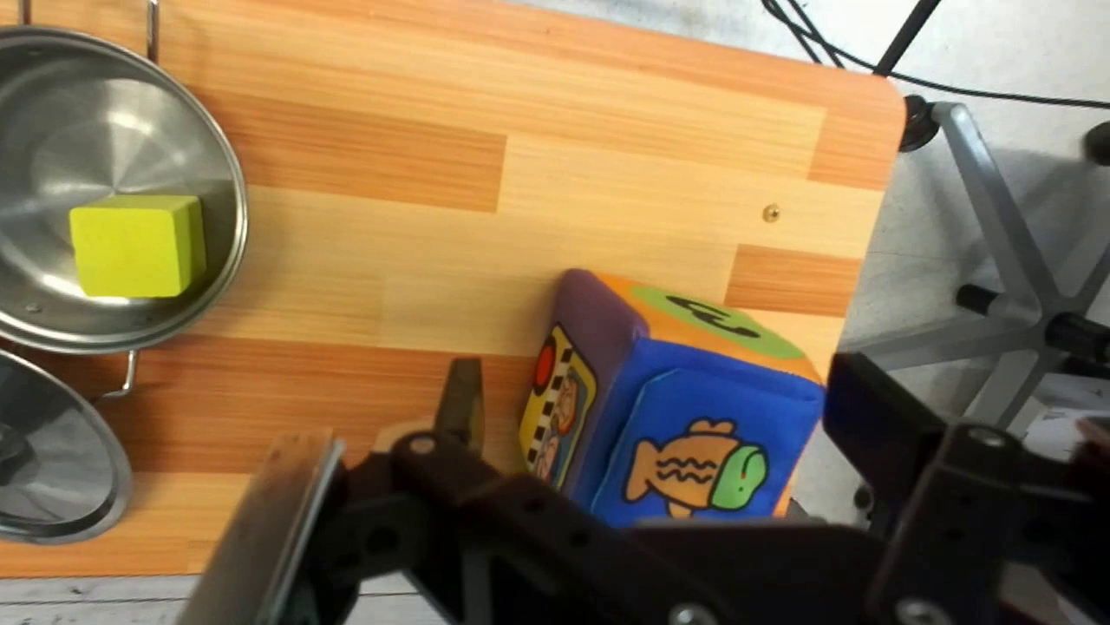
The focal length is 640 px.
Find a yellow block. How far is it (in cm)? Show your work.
Pixel: (130, 248)
Opposite edges: (137, 194), (137, 299)
Apparent size = 299 - 194 = 105 px
True size ≈ 3.5 cm
Distance = focal length * true size / apparent size = 640 * 3.5 / 105 = 21.3 cm
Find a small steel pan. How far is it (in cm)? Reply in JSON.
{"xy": [234, 200], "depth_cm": 23.4}
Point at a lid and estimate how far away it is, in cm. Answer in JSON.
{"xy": [61, 459], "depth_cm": 23.4}
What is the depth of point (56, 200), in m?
0.22
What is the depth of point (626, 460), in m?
0.20
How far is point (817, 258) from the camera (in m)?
0.30
